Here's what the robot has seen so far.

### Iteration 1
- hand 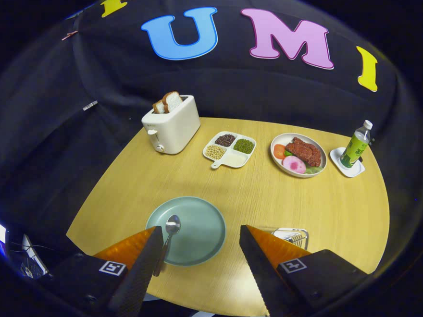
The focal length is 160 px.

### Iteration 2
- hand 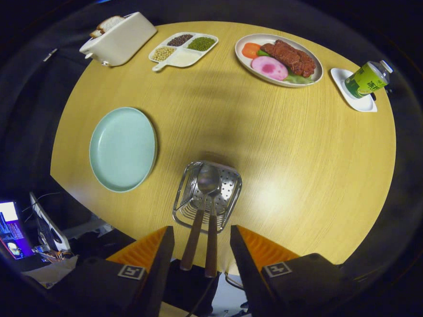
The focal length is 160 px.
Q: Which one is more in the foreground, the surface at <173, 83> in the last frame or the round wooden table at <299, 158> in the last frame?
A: the round wooden table at <299, 158> in the last frame
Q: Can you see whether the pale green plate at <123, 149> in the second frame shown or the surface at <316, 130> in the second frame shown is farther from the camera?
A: the pale green plate at <123, 149> in the second frame shown
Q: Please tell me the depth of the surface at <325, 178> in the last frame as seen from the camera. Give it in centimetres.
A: 24.7 centimetres
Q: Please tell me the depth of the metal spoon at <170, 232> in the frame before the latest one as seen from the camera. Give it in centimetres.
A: 34.0 centimetres
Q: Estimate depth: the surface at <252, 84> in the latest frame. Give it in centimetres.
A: 28.7 centimetres
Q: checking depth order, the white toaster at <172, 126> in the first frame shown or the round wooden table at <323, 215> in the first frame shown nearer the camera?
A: the round wooden table
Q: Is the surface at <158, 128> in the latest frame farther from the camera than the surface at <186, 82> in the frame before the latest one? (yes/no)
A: no
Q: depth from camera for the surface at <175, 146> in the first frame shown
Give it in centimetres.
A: 54.8 centimetres
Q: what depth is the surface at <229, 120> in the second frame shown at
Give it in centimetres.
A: 28.8 centimetres
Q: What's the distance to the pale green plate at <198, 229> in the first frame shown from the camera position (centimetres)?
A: 34.3 centimetres
